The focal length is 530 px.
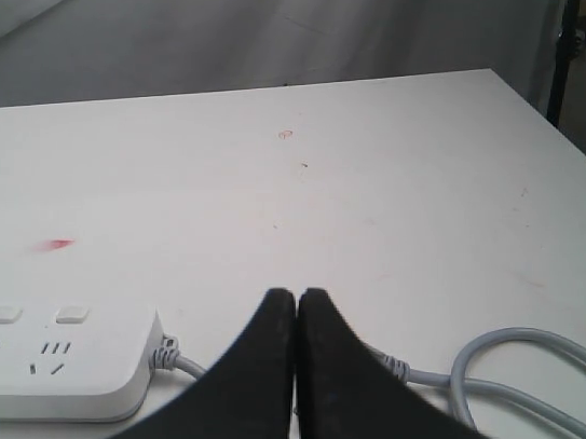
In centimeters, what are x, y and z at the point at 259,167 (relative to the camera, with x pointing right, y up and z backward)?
(-3.3, 5.1, -51.6)

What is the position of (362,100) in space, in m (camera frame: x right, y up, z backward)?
(0.082, 0.141, -0.629)

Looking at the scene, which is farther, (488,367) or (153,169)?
(153,169)

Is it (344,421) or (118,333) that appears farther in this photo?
(118,333)

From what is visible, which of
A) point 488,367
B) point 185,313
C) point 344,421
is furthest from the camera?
point 185,313

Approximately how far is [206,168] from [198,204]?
0.060 m

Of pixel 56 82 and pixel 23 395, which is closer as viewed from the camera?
pixel 23 395

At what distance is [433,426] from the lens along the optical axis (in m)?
0.065

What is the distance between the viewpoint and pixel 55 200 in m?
0.487

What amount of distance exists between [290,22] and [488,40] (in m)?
0.356

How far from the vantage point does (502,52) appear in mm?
964

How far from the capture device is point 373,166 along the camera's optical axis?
508mm

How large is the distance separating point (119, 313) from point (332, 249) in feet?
0.540

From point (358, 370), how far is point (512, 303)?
31.0 centimetres

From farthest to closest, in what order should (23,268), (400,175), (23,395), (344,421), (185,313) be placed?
(400,175) → (23,268) → (185,313) → (23,395) → (344,421)

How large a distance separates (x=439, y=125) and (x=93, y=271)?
1.229 feet

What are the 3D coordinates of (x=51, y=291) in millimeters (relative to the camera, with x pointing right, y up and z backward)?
(-175, -52, -389)

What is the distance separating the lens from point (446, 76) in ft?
2.211

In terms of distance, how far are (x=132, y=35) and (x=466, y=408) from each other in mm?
810

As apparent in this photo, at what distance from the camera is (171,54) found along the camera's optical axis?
2.999 feet

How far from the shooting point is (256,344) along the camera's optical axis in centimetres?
9.0

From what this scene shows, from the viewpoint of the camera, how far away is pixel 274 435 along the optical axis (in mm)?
62

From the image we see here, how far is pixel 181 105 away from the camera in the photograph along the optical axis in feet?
2.105
